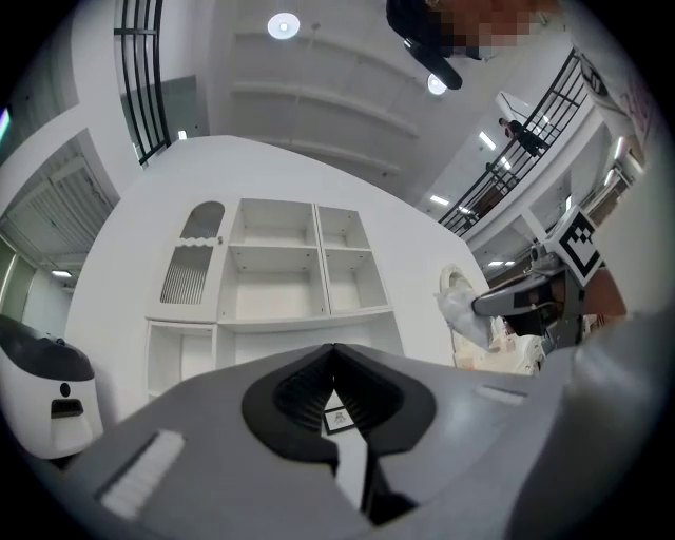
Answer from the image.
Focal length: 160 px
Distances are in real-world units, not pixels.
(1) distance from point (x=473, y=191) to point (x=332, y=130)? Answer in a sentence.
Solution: The distance separating point (x=473, y=191) and point (x=332, y=130) is roughly 4.46 meters.
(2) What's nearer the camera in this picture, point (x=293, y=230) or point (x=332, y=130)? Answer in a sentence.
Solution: Depth-wise, of point (x=293, y=230) and point (x=332, y=130), the nearer is point (x=293, y=230).
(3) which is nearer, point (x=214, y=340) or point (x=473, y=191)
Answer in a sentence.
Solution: Comparing point (x=214, y=340) and point (x=473, y=191), the smaller distance from the camera belongs to point (x=214, y=340).
